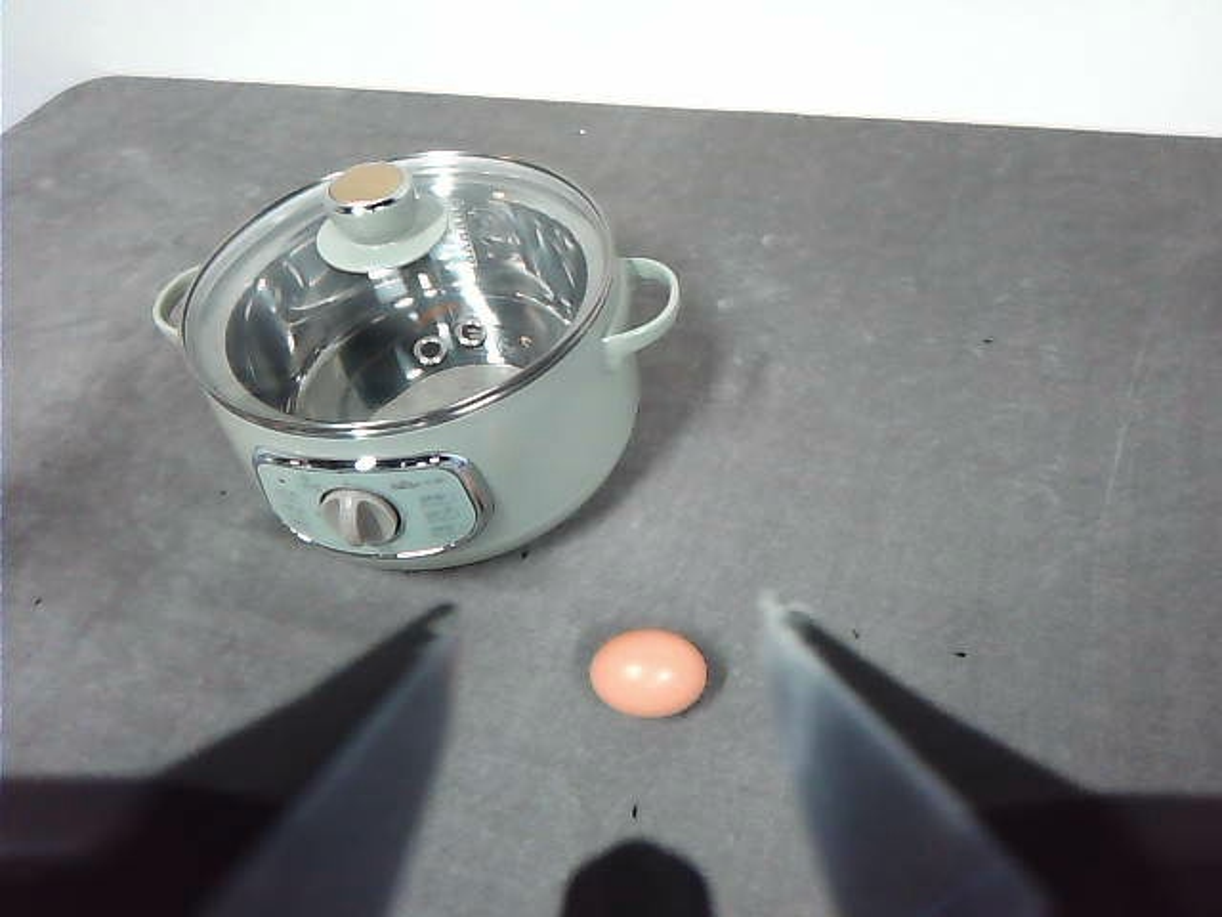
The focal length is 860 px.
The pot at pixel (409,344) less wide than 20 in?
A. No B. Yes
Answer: B
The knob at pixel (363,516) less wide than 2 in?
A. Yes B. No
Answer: A
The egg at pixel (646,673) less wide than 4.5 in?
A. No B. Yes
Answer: B
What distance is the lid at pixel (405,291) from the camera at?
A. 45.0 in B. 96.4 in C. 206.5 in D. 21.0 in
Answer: D
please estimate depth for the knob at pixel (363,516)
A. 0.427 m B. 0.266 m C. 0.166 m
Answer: A
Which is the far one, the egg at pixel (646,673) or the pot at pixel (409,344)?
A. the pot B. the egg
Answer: A
